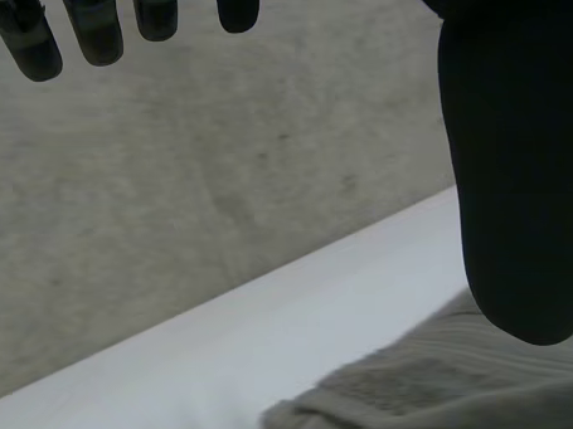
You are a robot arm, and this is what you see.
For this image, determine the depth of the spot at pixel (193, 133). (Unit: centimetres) 64.2 cm
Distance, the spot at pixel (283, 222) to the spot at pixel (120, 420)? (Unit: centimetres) 36.6 cm
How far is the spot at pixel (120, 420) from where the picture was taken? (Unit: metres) 0.391 m
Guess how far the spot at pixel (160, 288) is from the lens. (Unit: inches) 24.5 in
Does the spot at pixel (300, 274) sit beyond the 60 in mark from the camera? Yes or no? no
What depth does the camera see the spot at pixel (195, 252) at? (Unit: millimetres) 643 mm
